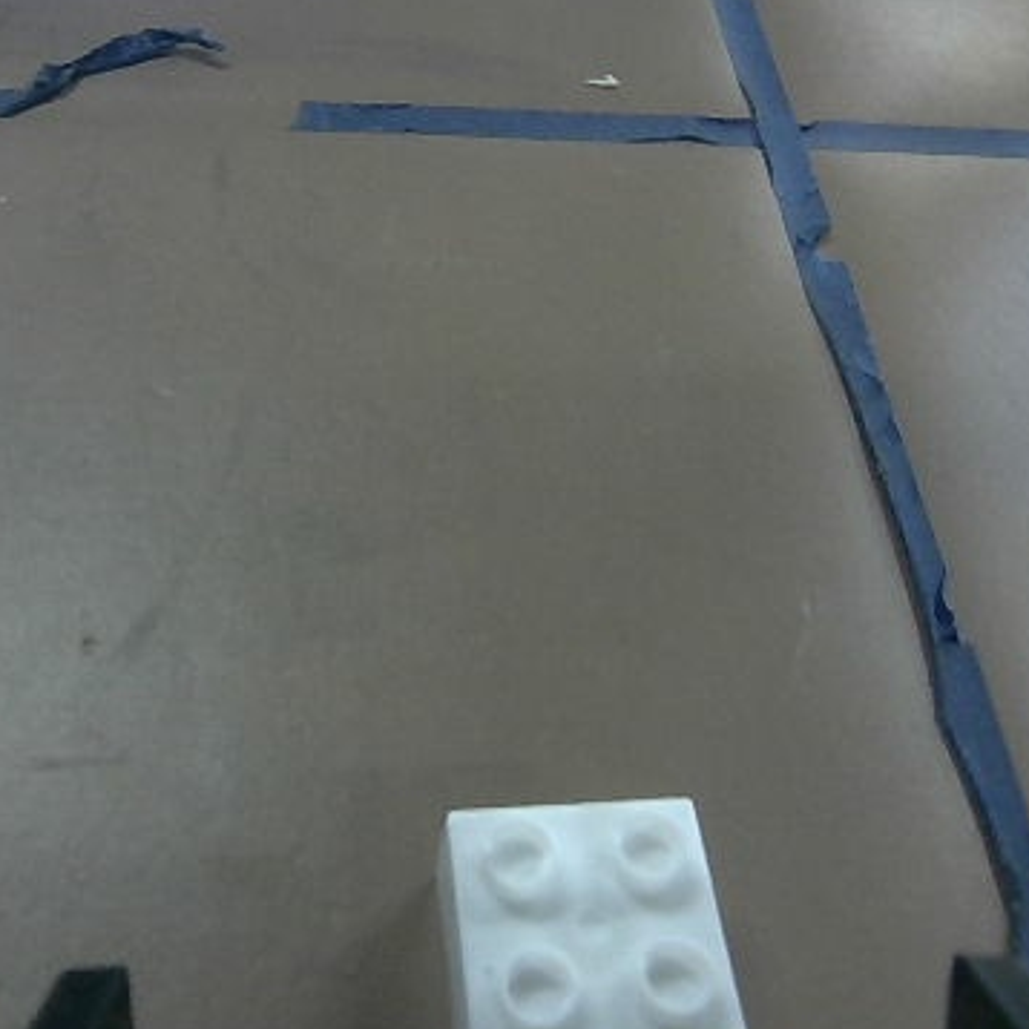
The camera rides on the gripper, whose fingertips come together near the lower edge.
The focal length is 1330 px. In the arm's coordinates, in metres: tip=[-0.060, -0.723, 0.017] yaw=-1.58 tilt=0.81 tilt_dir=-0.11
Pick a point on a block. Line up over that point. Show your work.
Block: pixel (596, 961)
Where the gripper would land: (535, 1004)
Offset right in the image ~ 0.005 m
Offset up in the image ~ 0.001 m
Image right, in the arm's axes = (cos(yaw), sin(yaw)) = (cos(-1.58), sin(-1.58)) = (-0.009, -1.000)
Image up, in the arm's axes = (-sin(yaw), cos(yaw)) = (1.000, -0.009)
Move = offset right * image right + offset up * image up = 0.005 * (-0.009, -1.000) + 0.001 * (1.000, -0.009) = (0.001, -0.005) m
New position = tip + move = (-0.060, -0.723) + (0.001, -0.005) = (-0.059, -0.728) m
Length of the move = sqrt(0.001**2 + (-0.005)**2) = 0.005 m
Already lined up (within 0.02 m)? 0.005 < 0.02, so yes
